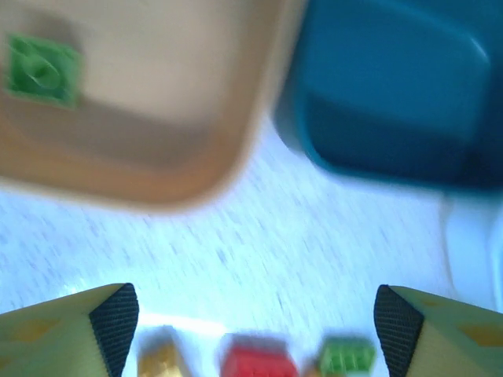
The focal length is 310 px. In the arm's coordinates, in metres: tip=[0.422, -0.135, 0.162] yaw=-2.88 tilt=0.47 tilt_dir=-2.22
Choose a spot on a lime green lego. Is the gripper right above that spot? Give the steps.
Lime green lego: at (42, 74)
Where the gripper would land: (183, 199)
Error right in the image ~ -0.080 m
Error up in the image ~ 0.084 m
Image right, in the arm's axes = (cos(yaw), sin(yaw)) = (cos(-2.88), sin(-2.88)) = (-0.966, -0.259)
Image up, in the arm's axes = (-sin(yaw), cos(yaw)) = (0.259, -0.966)
Move = error right * image right + error up * image up = -0.080 * (-0.966, -0.259) + 0.084 * (0.259, -0.966) = (0.099, -0.060) m
Goal = tip + move = (0.422, -0.135) + (0.099, -0.060) = (0.521, -0.195) m
Distance to move = sqrt(0.099**2 + (-0.060)**2) = 0.116 m
Lined up (within 0.02 m)? 0.116 >= 0.02, so no
